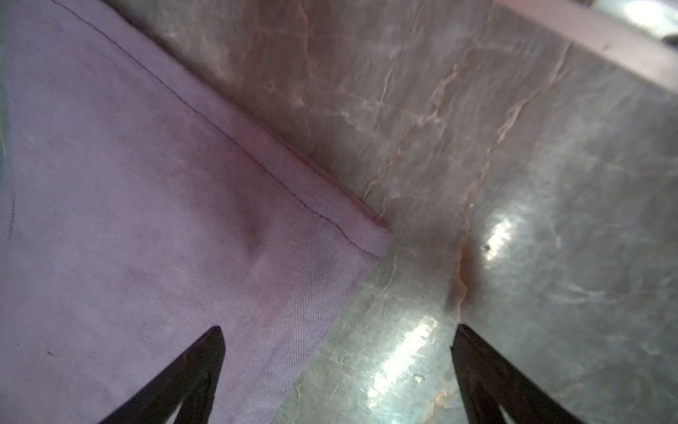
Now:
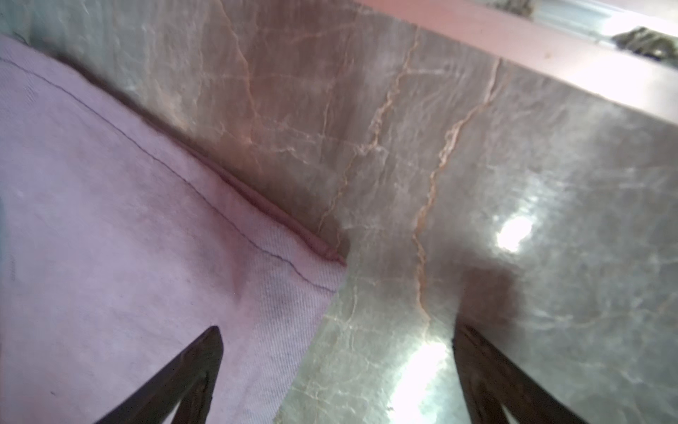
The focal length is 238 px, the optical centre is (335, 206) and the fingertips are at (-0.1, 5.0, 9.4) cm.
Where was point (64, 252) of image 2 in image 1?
[77, 204]
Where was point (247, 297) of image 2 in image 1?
[289, 257]
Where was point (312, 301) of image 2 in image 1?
[351, 267]
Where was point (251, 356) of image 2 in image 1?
[285, 317]
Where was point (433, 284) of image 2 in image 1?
[474, 257]
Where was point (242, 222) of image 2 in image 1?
[293, 181]
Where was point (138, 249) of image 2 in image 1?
[169, 204]
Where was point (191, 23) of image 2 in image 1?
out of view
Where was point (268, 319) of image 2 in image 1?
[309, 281]
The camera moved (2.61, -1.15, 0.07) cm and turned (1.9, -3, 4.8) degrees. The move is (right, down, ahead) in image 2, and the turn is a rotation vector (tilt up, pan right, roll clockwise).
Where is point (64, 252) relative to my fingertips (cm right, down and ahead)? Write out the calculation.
Same point in image 1: (77, 204)
Lens distortion: small
Without the rotation = (77, 204) rotated by (-1.9, 3, -4.8) degrees = (103, 232)
Shift in x = 103 - 64 = 39 px
Pixels from centre = 103 - 335 = -232 px
Depth = (focal length * move right - pixels from centre * move ahead) / shift = (238 * 2.61 - (-232) * 0.07) / 39 = (621.18 - (-16.24)) / 39 = 637.42 / 39 = 16.3 cm
Right of the camera: about -18.7 cm
Down from the camera: about 2.9 cm
From the fingertips = (right, down, depth) - fingertips = (-18.7, 2.9, 16.3) - (-0.1, 5.0, 9.4) = (-18.6, -2.1, 6.9) cm
Would the fingertips close on that exact spot? no
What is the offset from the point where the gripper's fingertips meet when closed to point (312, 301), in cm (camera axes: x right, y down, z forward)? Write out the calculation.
Same point in image 1: (351, 267)
Lens distortion: small
Without the rotation = (351, 267) rotated by (-1.9, 3, -4.8) degrees = (369, 274)
Shift in x = 369 - 312 = 57 px
Pixels from centre = 369 - 335 = 34 px
Depth = (focal length * move right - pixels from centre * move ahead) / shift = (238 * 2.61 - 34 * 0.07) / 57 = (621.18 - 2.38) / 57 = 618.8 / 57 = 10.9 cm
Right of the camera: about -1.0 cm
Down from the camera: about 4.1 cm
From the fingertips = (right, down, depth) - fingertips = (-1.0, 4.1, 10.9) - (-0.1, 5.0, 9.4) = (-0.9, -0.9, 1.5) cm
Would the fingertips close on that exact spot? no
